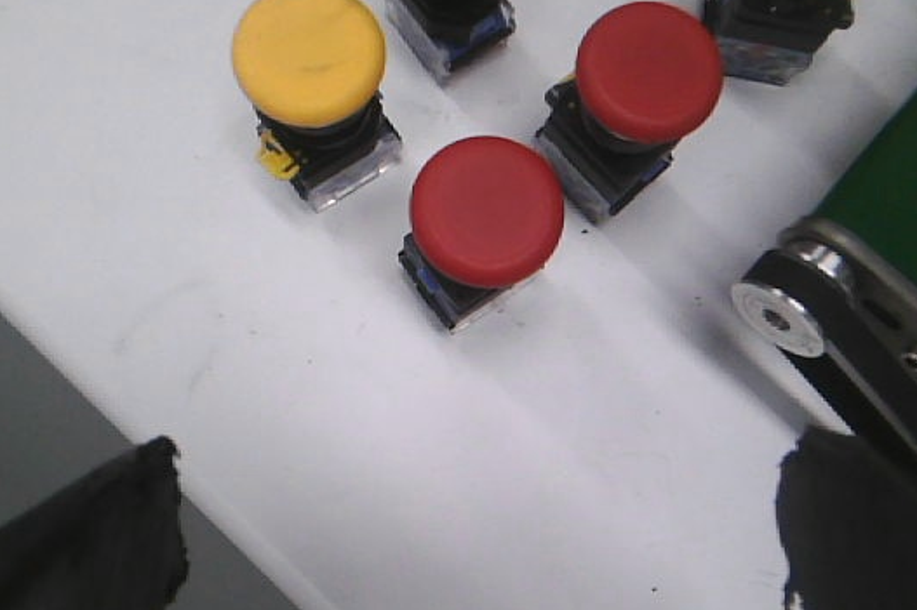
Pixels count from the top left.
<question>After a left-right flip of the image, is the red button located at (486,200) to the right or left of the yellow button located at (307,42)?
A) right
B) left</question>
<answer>B</answer>
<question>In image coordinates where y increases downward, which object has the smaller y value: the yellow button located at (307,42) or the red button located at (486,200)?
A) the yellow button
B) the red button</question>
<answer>A</answer>
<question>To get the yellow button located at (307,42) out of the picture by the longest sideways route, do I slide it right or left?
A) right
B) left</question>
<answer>A</answer>
